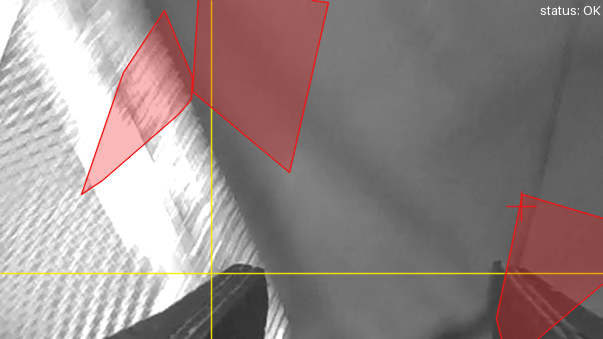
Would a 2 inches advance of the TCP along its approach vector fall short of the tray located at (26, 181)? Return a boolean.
true
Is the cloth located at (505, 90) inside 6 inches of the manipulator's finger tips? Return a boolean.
true
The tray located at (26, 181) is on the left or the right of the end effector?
left
